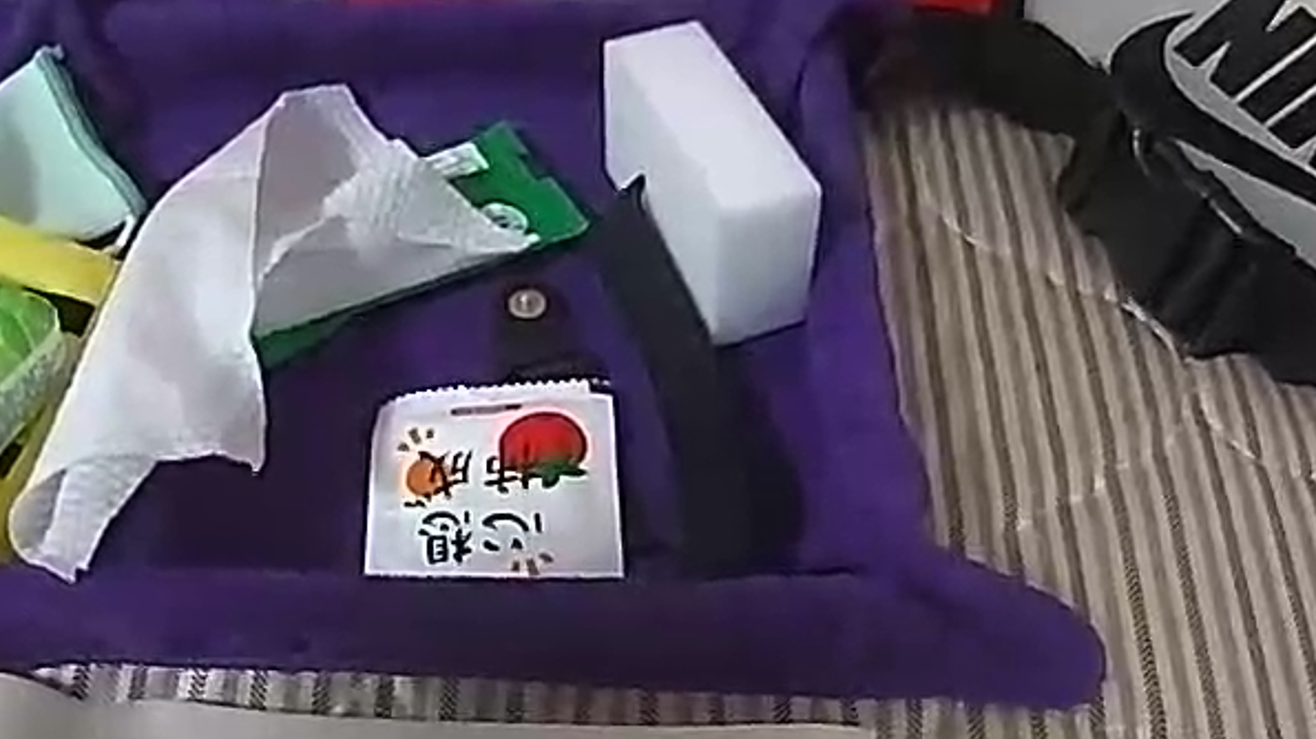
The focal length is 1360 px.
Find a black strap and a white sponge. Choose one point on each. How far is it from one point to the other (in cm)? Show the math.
Black strap: pixel (1210, 279), depth ≈ 36.5 cm
White sponge: pixel (733, 200), depth ≈ 33.8 cm
Gap in the image plane ≈ 14.7 cm
Depth gap = 36.5 − 33.8 = 2.7 cm
Distance = √(gap in the image plane² + depth gap²) = √(14.7² + 2.7²) = 14.9 cm
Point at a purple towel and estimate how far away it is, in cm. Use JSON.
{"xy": [916, 629], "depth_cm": 30.0}
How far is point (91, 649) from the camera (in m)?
0.32
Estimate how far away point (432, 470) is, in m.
0.35
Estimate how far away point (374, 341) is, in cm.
38.1
